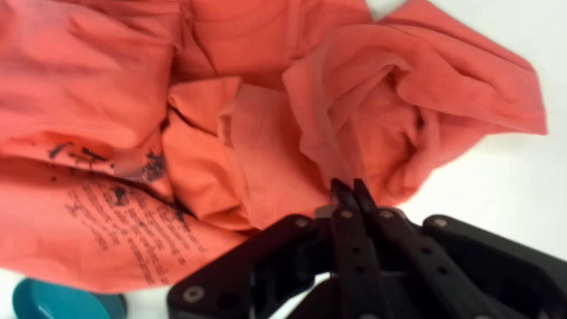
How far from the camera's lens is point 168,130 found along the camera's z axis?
8.95 inches

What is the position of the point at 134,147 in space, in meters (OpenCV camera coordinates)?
(-0.101, -0.009, 0.218)

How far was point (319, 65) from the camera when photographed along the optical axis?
178mm

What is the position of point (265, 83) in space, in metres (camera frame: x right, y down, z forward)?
(-0.015, -0.058, 0.245)

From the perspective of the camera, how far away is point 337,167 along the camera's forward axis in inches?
6.59

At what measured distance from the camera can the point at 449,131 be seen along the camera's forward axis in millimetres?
231

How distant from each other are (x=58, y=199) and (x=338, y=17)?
0.740 feet

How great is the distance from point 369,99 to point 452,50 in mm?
61

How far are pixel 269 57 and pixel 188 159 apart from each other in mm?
95

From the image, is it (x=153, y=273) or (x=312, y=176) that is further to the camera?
(x=153, y=273)

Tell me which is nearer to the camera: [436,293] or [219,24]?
[436,293]

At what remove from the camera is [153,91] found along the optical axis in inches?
8.40

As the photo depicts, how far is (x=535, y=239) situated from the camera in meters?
0.268

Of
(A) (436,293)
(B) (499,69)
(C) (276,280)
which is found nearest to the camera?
(A) (436,293)

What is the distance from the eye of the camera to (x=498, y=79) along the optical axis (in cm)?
21.5

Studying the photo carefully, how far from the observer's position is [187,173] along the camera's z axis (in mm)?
238

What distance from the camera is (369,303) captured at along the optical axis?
0.075 meters

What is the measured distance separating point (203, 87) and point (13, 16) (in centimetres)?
13.8

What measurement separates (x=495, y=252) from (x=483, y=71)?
6.16 inches

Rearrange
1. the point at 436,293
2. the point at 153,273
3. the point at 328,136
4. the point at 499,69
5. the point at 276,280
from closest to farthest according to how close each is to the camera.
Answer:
the point at 436,293 → the point at 276,280 → the point at 328,136 → the point at 499,69 → the point at 153,273

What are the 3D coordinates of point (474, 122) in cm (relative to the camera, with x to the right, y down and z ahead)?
(13.2, -2.7, 22.7)

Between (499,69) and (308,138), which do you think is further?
(499,69)

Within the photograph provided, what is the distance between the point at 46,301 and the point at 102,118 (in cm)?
27.9
